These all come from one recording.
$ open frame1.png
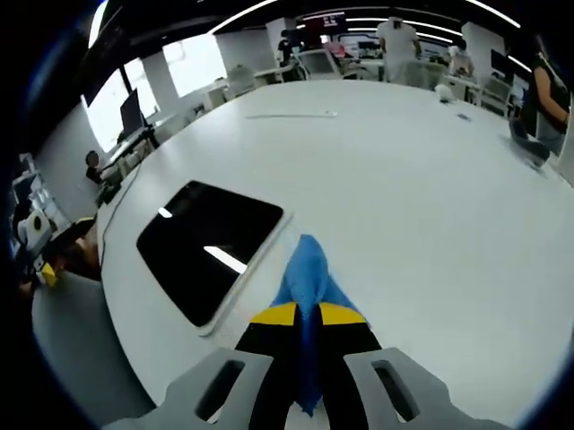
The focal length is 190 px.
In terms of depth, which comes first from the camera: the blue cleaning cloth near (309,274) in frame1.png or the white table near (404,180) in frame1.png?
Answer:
blue cleaning cloth
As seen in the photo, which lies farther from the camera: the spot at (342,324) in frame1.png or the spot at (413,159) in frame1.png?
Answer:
spot at (413,159) in frame1.png
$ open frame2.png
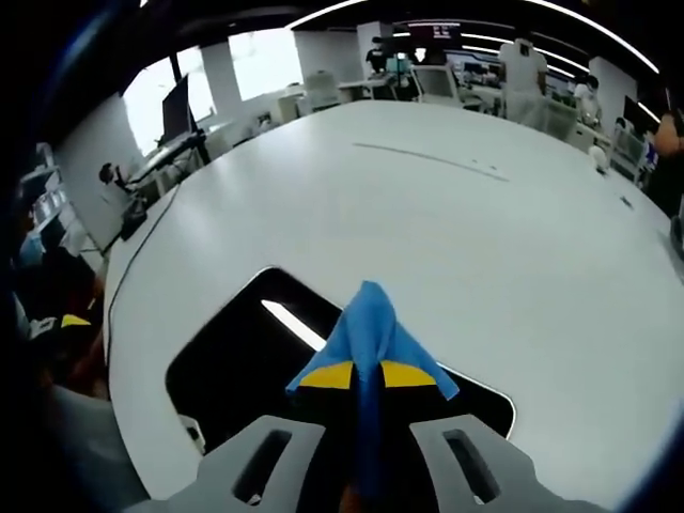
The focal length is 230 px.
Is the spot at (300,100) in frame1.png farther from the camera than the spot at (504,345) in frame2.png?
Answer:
Yes
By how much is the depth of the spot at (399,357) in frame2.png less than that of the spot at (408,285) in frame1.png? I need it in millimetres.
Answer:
22
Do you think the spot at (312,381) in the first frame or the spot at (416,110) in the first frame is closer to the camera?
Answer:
spot at (312,381) in the first frame
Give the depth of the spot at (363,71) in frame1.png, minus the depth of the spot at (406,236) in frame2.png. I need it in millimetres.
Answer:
1467
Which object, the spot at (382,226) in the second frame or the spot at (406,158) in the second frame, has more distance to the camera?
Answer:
spot at (406,158) in the second frame
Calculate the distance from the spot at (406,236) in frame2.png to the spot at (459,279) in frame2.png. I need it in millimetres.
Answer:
66
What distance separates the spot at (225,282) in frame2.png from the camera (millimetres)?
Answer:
198
